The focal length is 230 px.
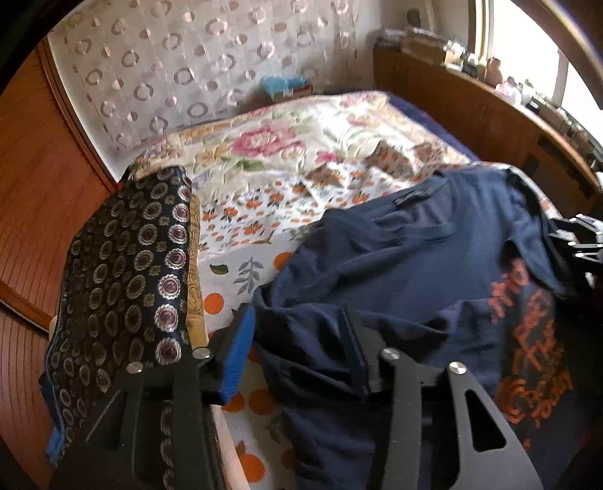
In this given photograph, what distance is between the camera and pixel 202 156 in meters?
0.830

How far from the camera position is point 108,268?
0.126 meters

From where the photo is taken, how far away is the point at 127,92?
1015mm

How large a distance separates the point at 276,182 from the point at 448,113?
4.444 ft

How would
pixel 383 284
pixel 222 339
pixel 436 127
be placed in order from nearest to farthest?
pixel 222 339 → pixel 383 284 → pixel 436 127

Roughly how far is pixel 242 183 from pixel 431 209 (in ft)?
1.955

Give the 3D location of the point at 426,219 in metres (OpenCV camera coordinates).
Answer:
(0.136, -0.037, 0.213)

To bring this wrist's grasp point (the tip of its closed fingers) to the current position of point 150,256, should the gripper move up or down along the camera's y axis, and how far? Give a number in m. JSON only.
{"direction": "up", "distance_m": 0.034}

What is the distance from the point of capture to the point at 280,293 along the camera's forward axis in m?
0.171

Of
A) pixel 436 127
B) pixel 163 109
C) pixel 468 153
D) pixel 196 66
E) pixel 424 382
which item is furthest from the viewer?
pixel 163 109

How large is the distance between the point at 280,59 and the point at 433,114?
116.8 cm

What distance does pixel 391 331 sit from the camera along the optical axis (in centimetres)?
14.2

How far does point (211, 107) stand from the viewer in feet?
4.588

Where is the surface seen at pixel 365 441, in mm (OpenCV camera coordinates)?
(47, 125, 114)

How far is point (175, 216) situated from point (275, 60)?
1788 millimetres

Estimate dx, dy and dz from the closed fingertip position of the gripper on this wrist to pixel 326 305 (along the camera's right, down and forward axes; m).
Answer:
(0.022, 0.001, 0.031)

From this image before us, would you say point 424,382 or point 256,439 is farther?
point 256,439

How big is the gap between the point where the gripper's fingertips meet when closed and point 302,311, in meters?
0.022

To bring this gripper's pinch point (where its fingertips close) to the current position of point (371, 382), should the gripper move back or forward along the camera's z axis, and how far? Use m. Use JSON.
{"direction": "back", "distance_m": 0.067}

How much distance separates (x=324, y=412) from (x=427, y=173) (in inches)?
23.56

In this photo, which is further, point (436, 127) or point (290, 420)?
point (436, 127)

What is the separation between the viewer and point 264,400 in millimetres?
147

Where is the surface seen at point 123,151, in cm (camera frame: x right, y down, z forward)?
(-137.2, -82.8, 134.7)

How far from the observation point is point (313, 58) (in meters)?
1.296

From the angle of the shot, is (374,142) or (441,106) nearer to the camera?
(374,142)

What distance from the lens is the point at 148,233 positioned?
0.136 m

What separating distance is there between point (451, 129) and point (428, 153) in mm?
898
